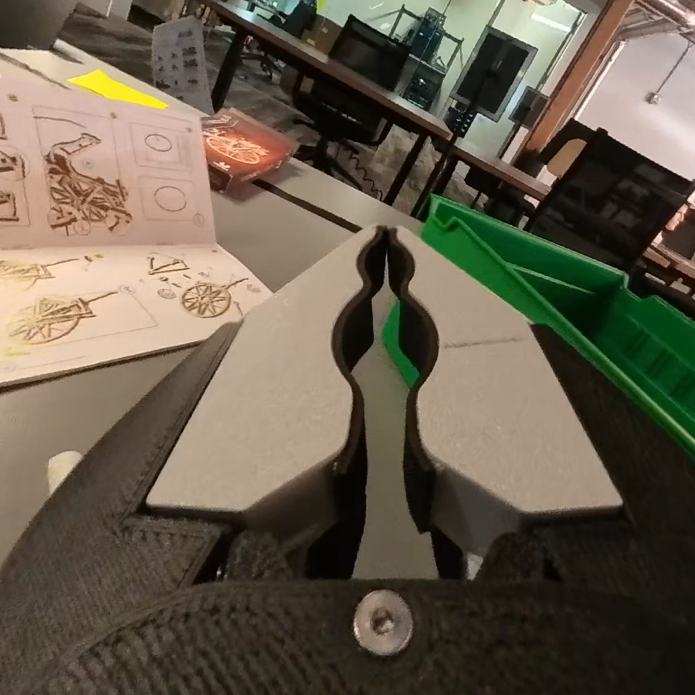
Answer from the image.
Answer this for the image: the surface at <88, 70> closer to the camera than the surface at <161, 83>? Answer: Yes.
Answer this for the image: the surface at <450, 243> closer to the camera than the surface at <606, 214>? Answer: Yes.
Answer this for the image: the surface at <497, 94> closer to the camera than the surface at <250, 249>? Answer: No.
